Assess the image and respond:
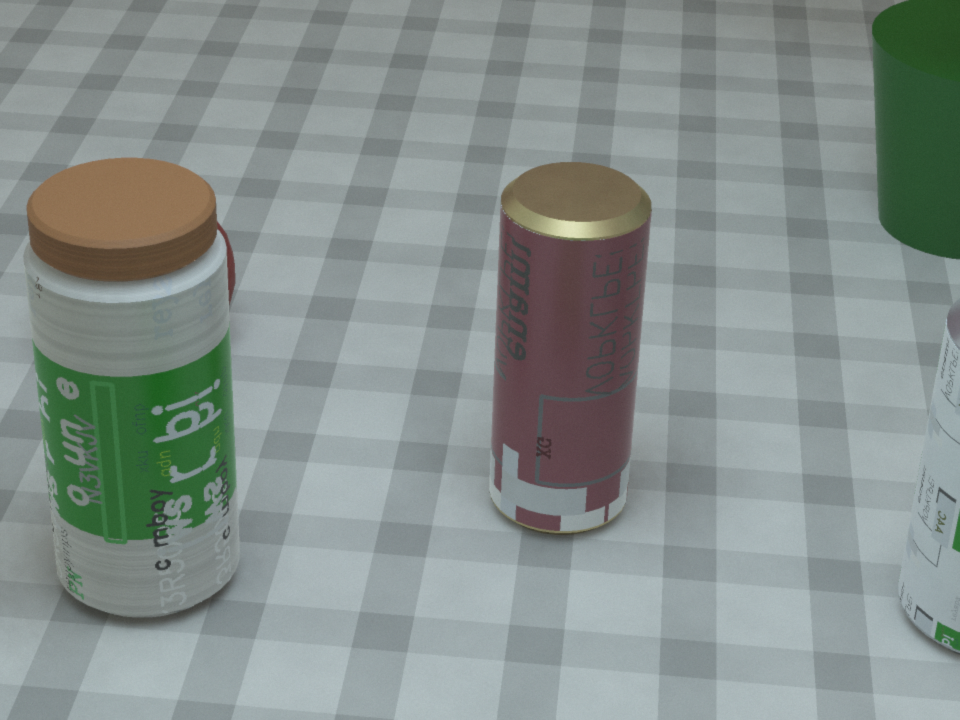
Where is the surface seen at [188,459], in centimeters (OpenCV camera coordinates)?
(-9.8, 3.3, 67.1)

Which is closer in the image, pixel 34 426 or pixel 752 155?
pixel 34 426

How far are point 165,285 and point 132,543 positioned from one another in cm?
9.9

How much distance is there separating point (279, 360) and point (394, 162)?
0.191 metres

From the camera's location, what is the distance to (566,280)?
27.14 inches

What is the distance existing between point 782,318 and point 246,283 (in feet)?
0.790

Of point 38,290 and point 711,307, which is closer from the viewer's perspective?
point 38,290

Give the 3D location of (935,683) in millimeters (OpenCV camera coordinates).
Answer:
(157, 111, 690)

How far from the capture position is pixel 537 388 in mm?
716

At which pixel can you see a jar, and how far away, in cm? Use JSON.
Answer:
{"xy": [134, 383], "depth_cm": 64.6}

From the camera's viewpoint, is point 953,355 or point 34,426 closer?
point 953,355

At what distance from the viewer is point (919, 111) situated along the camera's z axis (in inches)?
35.50

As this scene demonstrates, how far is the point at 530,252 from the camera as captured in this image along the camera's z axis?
689mm

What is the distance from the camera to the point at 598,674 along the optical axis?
688 mm

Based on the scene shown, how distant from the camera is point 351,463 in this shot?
2.587ft

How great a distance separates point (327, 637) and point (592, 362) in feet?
0.440

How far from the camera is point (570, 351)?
0.705m

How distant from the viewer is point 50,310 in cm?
64.0
